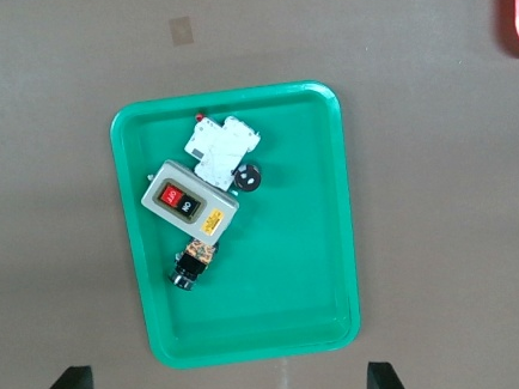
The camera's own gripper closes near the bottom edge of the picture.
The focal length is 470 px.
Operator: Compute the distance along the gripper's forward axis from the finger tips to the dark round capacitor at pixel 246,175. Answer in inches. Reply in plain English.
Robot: Along where the gripper points, the separation between its tips and the dark round capacitor at pixel 246,175 is 14.1 inches.
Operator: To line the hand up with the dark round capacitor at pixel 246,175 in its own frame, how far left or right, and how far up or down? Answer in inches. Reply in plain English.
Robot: In the gripper's frame, pointing the fingers straight at the dark round capacitor at pixel 246,175 calls for a shift of 0.3 inches left and 2.2 inches up.
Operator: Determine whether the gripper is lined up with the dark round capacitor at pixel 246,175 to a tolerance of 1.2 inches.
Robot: no
